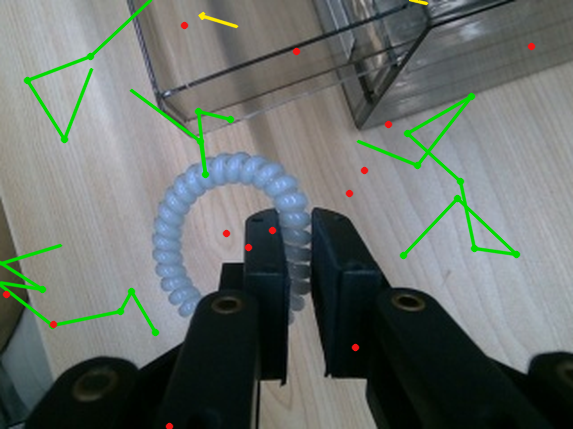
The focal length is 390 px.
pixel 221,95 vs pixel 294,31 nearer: Pixel 221,95
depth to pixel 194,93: 12 cm
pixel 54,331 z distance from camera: 20 cm
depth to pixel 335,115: 21 cm
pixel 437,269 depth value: 21 cm
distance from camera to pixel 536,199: 21 cm
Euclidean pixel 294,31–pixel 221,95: 11 cm
